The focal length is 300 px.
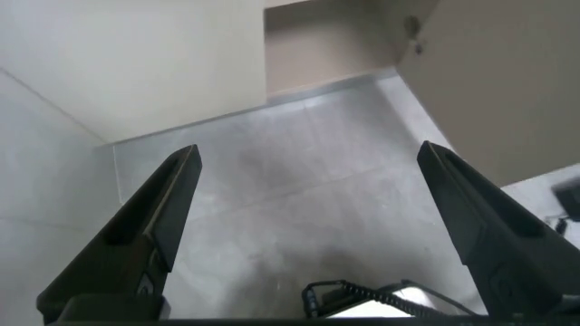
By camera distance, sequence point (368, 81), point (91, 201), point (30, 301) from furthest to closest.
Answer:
point (368, 81) > point (91, 201) > point (30, 301)

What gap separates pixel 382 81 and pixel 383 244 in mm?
449

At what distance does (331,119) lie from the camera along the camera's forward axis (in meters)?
0.80

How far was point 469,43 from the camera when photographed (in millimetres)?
521

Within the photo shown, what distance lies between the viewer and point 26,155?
482 mm

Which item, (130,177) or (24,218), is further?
(130,177)

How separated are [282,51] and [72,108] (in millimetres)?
456

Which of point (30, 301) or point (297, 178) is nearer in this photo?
point (30, 301)

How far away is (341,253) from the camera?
28.78 inches

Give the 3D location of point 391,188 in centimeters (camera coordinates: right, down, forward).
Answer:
(27.7, 5.7, 78.8)

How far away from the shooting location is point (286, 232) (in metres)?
0.73

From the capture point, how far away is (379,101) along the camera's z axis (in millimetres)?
828

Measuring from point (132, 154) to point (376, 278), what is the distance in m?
0.68

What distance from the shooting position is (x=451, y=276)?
0.76m

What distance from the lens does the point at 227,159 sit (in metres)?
0.75

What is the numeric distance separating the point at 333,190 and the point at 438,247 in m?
0.31

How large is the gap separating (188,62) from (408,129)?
601mm

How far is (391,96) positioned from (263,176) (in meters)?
0.43

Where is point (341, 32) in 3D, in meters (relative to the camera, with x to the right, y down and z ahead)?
(0.135, -0.343, 0.746)

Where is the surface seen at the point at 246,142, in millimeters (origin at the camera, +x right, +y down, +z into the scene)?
(-106, -64, 767)

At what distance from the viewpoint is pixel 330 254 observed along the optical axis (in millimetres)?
727

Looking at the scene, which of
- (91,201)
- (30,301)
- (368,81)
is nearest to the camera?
(30,301)

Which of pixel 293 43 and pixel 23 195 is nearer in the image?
pixel 23 195
